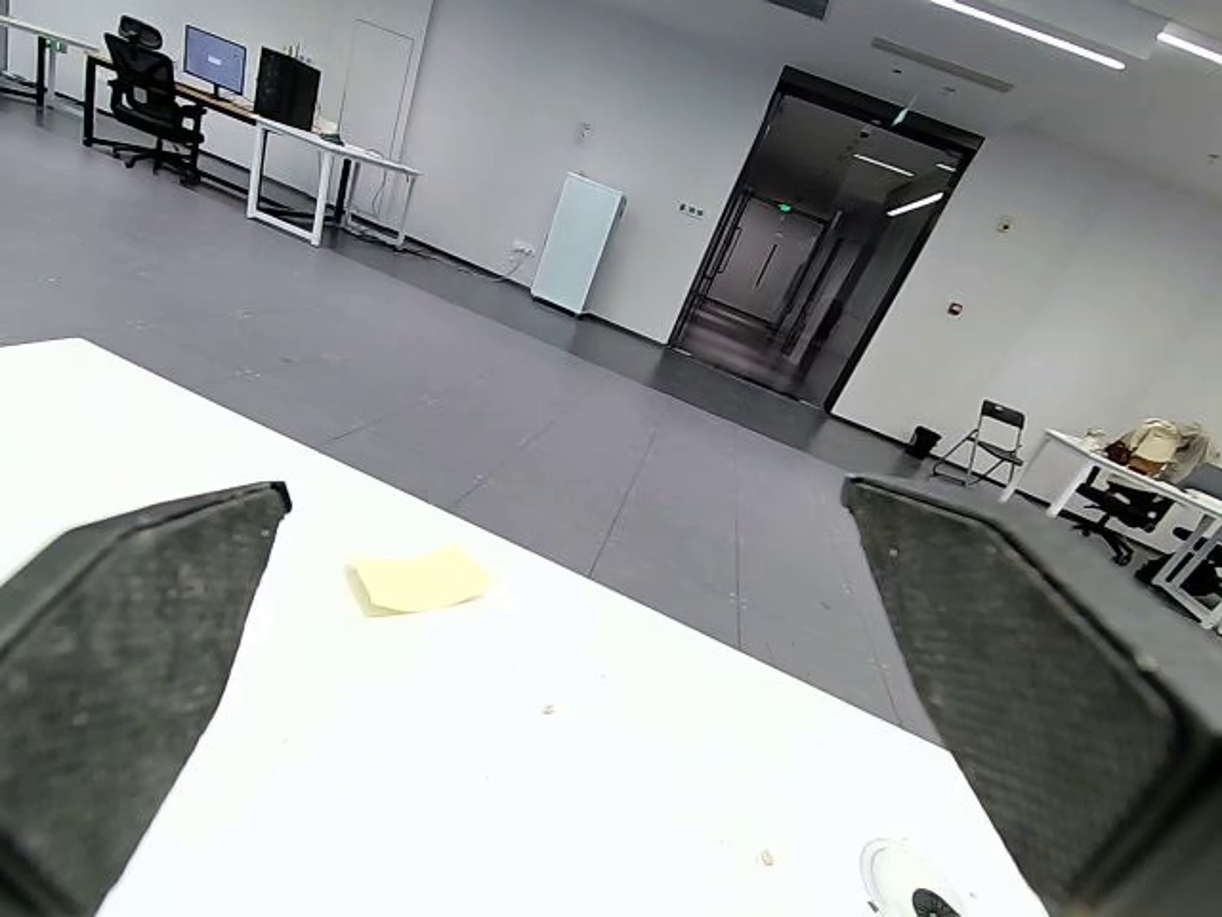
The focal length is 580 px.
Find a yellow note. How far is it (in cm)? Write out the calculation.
Position in the image: (422, 579)
Opposite edges: (354, 589), (488, 572)
Size in the image = sqrt((488 - 354)^2 + (589 - 572)^2) = 135 px
Physical size ≈ 8.8 cm
Depth = focal length * physical size / size in the image = 580 * 8.8 / 135 = 37.8 cm
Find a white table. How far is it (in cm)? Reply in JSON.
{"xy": [575, 767], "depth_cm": 29.7}
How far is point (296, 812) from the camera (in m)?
0.234
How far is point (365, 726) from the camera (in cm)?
27.7
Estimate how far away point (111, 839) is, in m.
0.062
